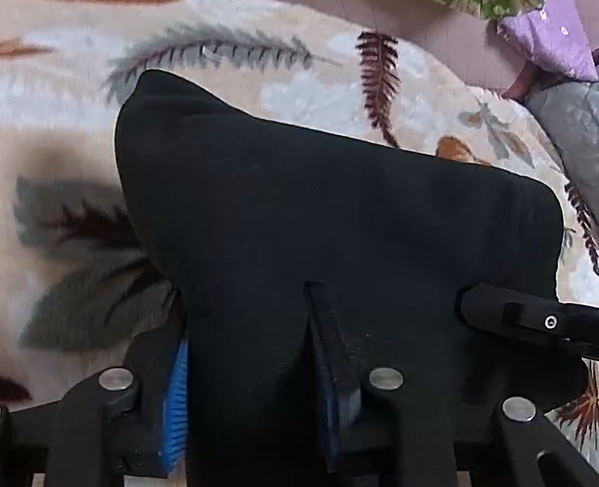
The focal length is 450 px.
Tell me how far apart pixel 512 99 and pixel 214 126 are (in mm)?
728

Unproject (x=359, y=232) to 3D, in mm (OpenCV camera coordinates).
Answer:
(18, -3, 135)

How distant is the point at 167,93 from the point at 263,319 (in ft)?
0.258

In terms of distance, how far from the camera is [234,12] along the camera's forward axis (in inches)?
14.97

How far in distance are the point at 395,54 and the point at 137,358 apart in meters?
0.516

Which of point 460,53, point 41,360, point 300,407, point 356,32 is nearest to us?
point 300,407

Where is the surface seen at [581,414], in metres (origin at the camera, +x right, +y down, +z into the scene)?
(0.260, 0.165, 0.327)

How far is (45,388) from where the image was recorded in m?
0.143

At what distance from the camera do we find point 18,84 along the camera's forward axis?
0.669ft

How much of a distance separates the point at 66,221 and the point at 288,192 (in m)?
0.123

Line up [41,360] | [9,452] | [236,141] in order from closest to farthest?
[9,452], [236,141], [41,360]

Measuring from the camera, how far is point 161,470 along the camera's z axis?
6.8cm

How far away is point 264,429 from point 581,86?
775 mm

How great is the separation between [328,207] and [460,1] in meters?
0.448

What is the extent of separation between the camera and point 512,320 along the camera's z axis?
6.08 inches

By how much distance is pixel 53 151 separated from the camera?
20.0 cm

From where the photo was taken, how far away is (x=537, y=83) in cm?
67.4

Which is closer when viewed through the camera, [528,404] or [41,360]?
[528,404]

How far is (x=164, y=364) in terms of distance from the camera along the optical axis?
8.4cm

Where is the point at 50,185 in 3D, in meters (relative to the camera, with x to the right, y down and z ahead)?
(-0.120, -0.026, 0.189)

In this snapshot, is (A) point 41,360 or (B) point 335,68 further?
(B) point 335,68

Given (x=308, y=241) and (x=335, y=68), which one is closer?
(x=308, y=241)

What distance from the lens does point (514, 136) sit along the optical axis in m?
0.587
